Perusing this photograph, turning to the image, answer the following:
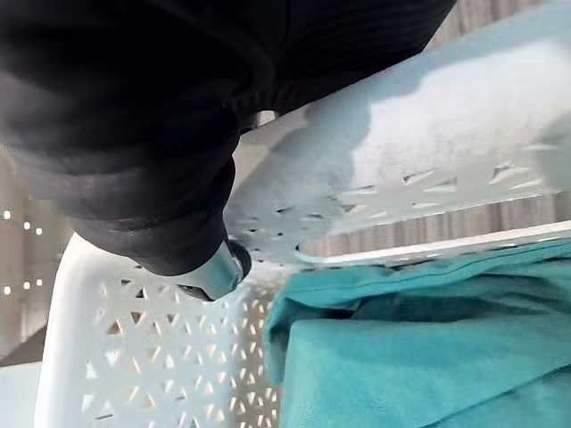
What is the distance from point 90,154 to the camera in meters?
0.043

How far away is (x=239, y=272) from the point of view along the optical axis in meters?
0.104

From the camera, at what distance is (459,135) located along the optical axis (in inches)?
2.29

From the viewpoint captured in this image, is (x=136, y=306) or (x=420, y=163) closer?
(x=420, y=163)

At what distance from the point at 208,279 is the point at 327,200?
4.5 centimetres

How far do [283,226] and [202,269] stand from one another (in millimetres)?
35

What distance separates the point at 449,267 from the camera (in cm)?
13.0

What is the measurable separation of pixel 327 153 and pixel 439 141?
0.081 ft

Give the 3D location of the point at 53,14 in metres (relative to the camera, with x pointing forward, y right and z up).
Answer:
(0.028, -0.024, 0.022)

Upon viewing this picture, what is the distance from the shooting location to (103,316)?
0.352 ft

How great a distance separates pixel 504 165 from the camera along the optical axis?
0.063 meters

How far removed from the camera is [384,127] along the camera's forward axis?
0.060 m

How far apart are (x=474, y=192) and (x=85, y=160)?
0.297ft

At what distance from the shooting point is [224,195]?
2.56 inches

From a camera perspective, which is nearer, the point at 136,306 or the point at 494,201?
the point at 494,201

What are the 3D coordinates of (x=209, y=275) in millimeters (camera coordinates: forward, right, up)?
(84, -21, -16)

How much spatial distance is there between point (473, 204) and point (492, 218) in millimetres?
45

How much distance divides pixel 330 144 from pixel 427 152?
2.2cm

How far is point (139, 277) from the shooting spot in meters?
0.123

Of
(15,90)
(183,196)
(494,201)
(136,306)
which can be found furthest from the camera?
(136,306)

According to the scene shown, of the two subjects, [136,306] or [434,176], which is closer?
[434,176]

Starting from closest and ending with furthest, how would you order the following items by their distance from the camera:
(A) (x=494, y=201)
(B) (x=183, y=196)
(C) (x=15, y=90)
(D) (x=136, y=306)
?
(C) (x=15, y=90) → (B) (x=183, y=196) → (A) (x=494, y=201) → (D) (x=136, y=306)

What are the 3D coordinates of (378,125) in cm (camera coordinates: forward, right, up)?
(6.0, 2.2, 2.2)
